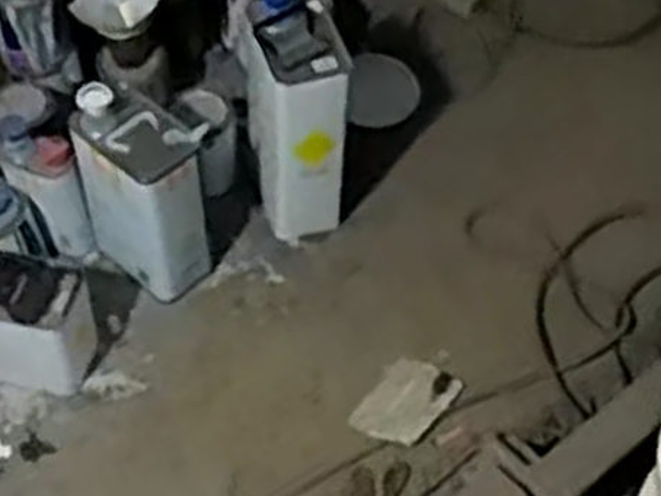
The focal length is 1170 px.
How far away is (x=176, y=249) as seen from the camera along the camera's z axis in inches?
64.49

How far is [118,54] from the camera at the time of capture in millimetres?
1812

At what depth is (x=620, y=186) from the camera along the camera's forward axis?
6.209ft

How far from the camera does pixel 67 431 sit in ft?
5.19

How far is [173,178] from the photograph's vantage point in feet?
5.16

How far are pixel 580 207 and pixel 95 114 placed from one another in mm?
770

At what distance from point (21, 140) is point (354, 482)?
66.4cm

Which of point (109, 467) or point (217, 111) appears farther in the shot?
point (217, 111)

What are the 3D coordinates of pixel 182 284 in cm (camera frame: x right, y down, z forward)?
(-21.5, 5.3, 169.3)

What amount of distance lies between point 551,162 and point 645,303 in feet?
1.00

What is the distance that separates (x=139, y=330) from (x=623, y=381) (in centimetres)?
69.9

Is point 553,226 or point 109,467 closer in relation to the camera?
point 109,467

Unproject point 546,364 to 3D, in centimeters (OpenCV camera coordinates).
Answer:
(29.7, 16.2, 163.8)

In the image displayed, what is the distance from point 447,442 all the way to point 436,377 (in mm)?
101

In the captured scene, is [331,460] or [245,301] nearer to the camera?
[331,460]

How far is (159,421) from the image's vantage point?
1593mm

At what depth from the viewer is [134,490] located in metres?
1.51

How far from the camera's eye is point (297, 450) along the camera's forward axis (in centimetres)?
156.5

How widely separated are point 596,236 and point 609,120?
0.21 meters

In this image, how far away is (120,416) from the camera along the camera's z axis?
1600 mm

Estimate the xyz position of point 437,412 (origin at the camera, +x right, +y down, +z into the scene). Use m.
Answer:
(0.145, 0.224, 1.590)
